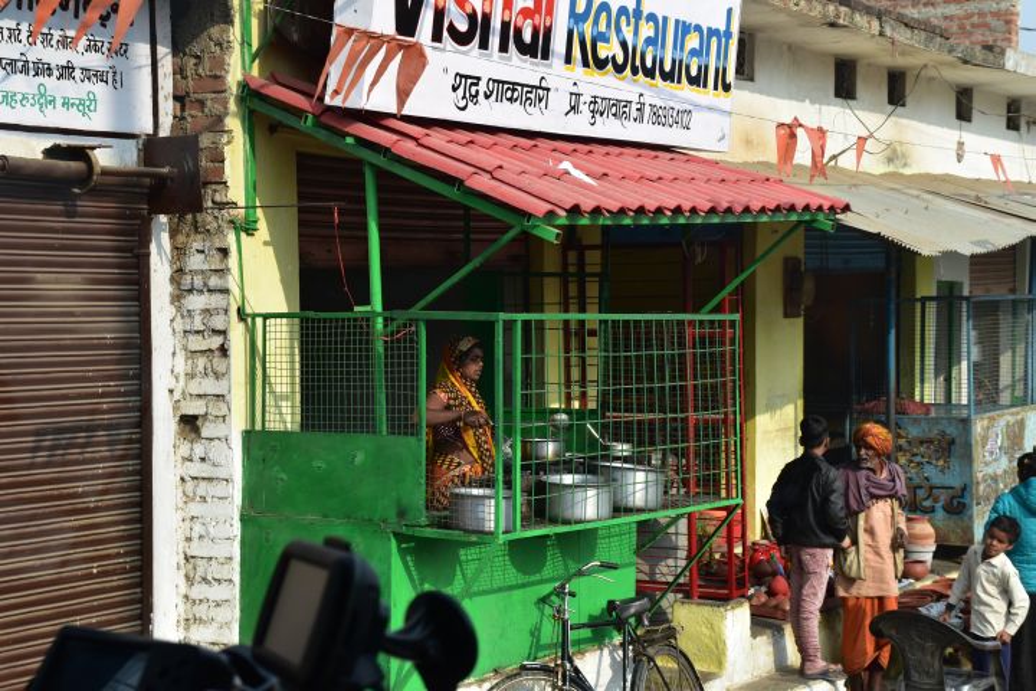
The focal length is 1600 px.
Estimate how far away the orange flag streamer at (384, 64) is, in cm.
740.6
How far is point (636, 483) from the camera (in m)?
8.023
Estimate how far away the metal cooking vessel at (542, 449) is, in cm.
870.3
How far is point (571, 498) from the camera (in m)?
7.621
